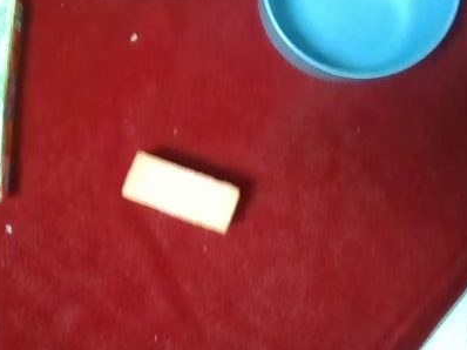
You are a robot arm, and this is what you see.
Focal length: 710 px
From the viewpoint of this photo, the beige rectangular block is 0.417 m away.
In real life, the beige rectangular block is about 0.064 m long.
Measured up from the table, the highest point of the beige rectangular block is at 0.034 m.
